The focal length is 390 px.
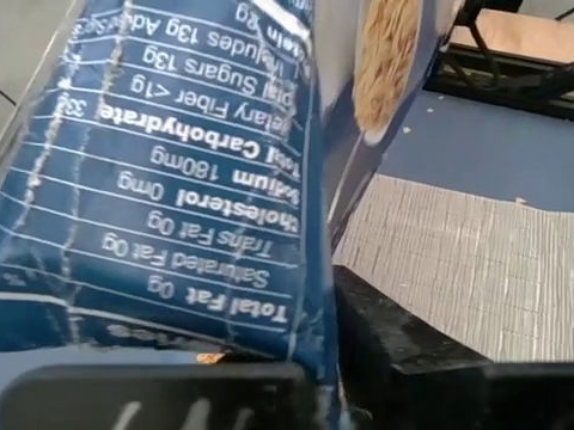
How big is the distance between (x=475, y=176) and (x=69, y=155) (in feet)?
1.45

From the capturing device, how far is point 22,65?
1.78m

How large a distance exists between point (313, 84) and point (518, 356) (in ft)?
1.21

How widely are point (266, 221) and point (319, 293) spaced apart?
0.63 inches

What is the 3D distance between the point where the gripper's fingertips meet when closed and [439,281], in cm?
30.7

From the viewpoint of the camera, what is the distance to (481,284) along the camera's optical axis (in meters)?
0.37

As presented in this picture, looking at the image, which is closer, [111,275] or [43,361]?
[111,275]

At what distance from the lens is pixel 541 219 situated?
39.8cm

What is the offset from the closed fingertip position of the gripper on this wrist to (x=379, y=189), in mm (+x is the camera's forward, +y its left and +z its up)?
(323, -92, 49)

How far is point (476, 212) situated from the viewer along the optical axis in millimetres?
409

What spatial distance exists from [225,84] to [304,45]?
0.02 metres

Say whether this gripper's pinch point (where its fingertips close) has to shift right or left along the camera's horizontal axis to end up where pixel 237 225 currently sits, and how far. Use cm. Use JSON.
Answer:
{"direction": "left", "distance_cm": 2.1}

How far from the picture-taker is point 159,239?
0.06 m

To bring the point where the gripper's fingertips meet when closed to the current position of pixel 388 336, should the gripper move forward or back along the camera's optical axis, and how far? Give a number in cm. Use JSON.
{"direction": "back", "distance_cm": 4.4}

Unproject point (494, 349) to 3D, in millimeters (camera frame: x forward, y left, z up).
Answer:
(346, -190, -123)

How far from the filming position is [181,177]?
0.07 meters

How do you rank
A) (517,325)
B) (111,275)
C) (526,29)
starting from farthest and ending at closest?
1. (526,29)
2. (517,325)
3. (111,275)

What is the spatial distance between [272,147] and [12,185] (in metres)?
0.04

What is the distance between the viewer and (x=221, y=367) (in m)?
0.04

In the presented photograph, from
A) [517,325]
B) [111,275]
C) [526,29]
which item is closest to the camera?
[111,275]

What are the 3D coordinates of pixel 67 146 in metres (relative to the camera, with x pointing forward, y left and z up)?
(0.063, 0.035, 0.011)

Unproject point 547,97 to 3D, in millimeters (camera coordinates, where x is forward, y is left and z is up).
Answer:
(444, -306, 138)

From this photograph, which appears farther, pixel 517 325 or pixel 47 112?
pixel 517 325

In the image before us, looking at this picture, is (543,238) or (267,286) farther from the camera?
(543,238)

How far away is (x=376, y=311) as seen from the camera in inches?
2.98

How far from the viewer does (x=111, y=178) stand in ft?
0.21
